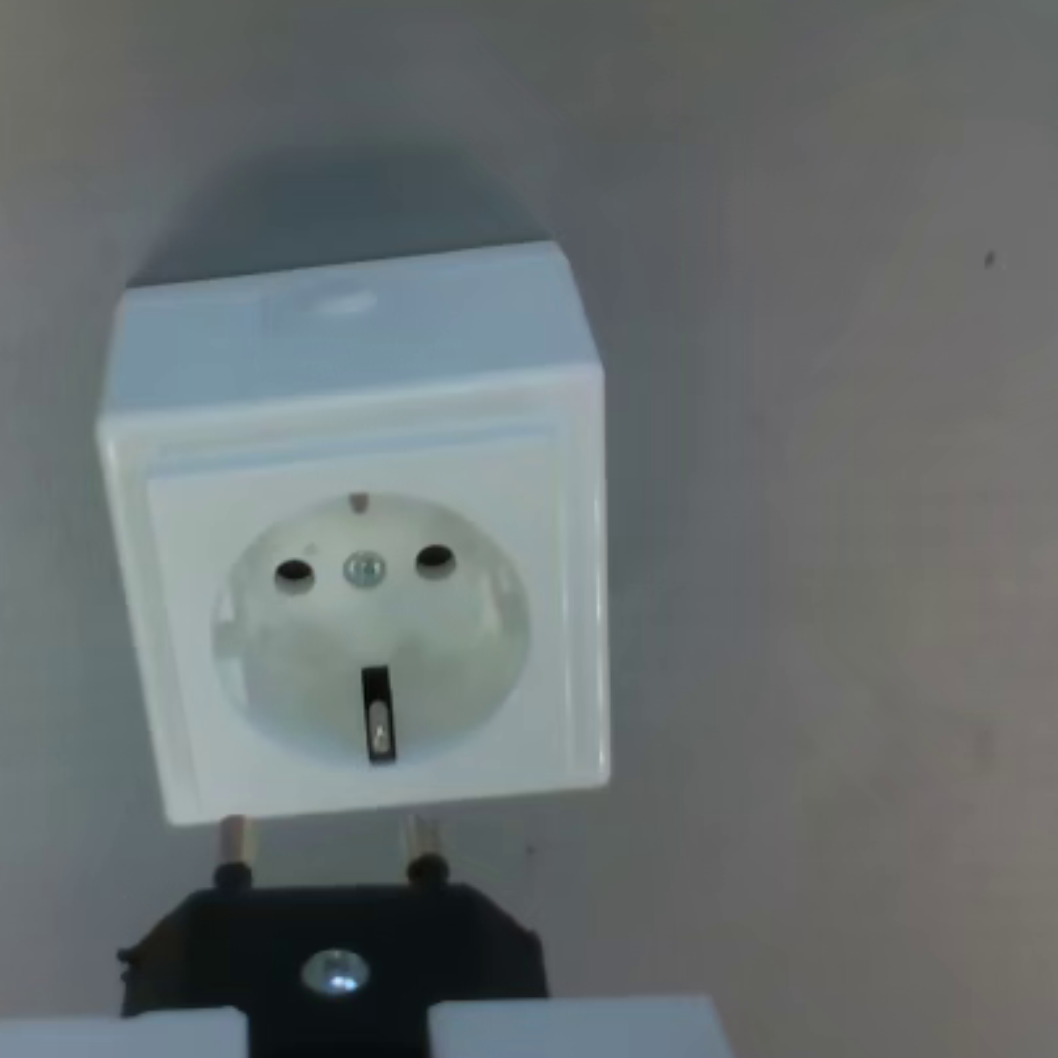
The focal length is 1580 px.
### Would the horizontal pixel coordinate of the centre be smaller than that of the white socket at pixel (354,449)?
no

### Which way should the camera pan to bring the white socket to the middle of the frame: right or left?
left

